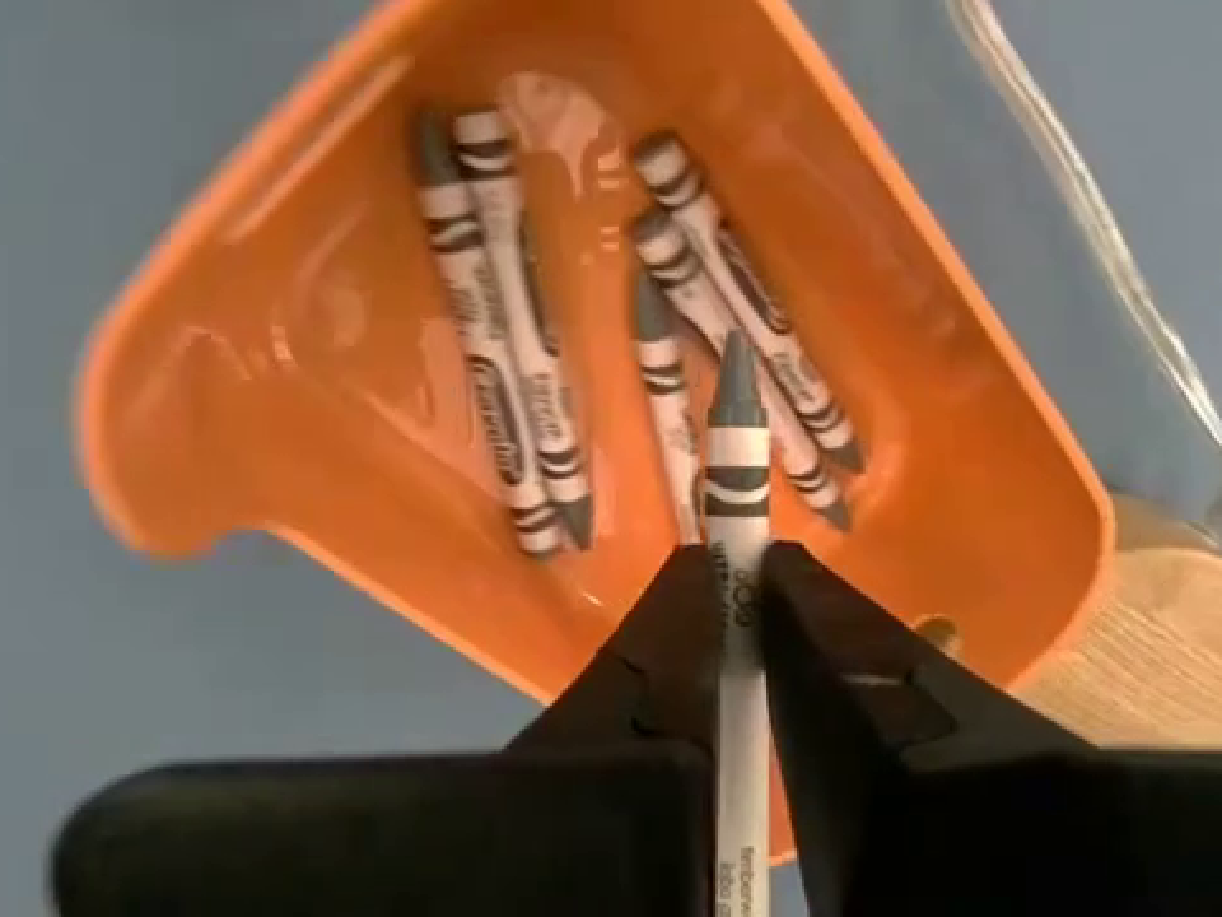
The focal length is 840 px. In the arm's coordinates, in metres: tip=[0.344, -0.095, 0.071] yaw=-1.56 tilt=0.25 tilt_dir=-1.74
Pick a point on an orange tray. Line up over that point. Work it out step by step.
Orange tray: pixel (202, 436)
Where the gripper would land: (624, 412)
Error right in the picture ≈ -0.071 m
Error up in the picture ≈ 0.016 m, after correcting for the viewing angle (in raw pixels, the point is below the landing spot)
Picture right, in the arm's axes = (cos(yaw), sin(yaw)) = (cos(-1.56), sin(-1.56)) = (0.011, -1.000)
Picture up, in the arm's axes = (-sin(yaw), cos(yaw)) = (1.000, 0.011)
Move = error right * picture right + error up * picture up = -0.071 * (0.011, -1.000) + 0.016 * (1.000, 0.011) = (0.015, 0.071) m
Target = tip + move = (0.344, -0.095) + (0.015, 0.071) = (0.359, -0.024) m
Length of the move = sqrt(0.015^2 + 0.071^2) = 0.073 m
Already lined up (within 0.02 m)? 0.073 >= 0.02, so no
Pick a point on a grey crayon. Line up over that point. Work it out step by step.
Grey crayon: pixel (734, 472)
Where the gripper would land: (624, 412)
Error right in the picture ≈ -0.002 m
Error up in the picture ≈ 0.019 m, after correcting for the viewing angle (in raw pixels, the point is below the landing spot)
Picture right, in the arm's axes = (cos(yaw), sin(yaw)) = (cos(-1.56), sin(-1.56)) = (0.011, -1.000)
Picture up, in the arm's axes = (-sin(yaw), cos(yaw)) = (1.000, 0.011)
Move = error right * picture right + error up * picture up = -0.002 * (0.011, -1.000) + 0.019 * (1.000, 0.011) = (0.019, 0.002) m
Target = tip + move = (0.344, -0.095) + (0.019, 0.002) = (0.363, -0.093) m
Length of the move = sqrt(0.019^2 + 0.002^2) = 0.019 m
Already lined up (within 0.02 m)? 0.019 < 0.02, so yes
